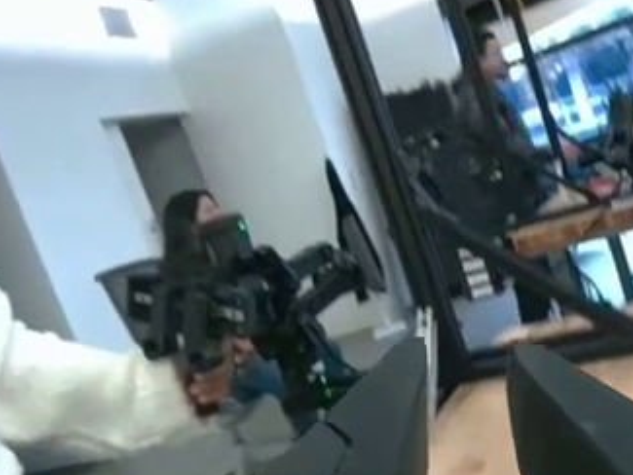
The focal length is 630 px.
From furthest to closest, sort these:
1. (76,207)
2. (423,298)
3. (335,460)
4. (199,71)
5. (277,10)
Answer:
(199,71), (277,10), (76,207), (423,298), (335,460)

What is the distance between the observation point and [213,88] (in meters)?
4.78

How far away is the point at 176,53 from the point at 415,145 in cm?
341.0

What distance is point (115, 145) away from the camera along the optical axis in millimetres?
4426

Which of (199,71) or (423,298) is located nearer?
(423,298)

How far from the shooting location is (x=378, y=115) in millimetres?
762

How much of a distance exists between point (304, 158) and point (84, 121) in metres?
1.40

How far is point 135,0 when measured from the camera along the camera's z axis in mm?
4918

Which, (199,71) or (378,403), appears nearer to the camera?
(378,403)

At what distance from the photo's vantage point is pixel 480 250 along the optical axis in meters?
0.72

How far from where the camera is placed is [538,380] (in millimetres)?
85

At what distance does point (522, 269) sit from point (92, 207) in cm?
379.6

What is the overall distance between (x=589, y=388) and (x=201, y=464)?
10.949 ft

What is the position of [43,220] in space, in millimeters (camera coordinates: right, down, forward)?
(-1521, -90, 3897)

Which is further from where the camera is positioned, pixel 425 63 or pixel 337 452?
pixel 425 63

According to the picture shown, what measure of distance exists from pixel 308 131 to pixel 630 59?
89.24 inches

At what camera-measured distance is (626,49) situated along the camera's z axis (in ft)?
13.43

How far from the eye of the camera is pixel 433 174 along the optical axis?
196.0 cm

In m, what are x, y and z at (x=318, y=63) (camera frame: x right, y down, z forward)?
(0.034, -1.226, 4.560)

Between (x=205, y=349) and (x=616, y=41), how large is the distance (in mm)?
4319

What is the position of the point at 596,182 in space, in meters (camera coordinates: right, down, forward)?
(0.873, -0.175, 1.869)

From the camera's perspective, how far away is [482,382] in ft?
2.49

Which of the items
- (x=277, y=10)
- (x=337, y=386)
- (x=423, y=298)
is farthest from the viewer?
(x=277, y=10)
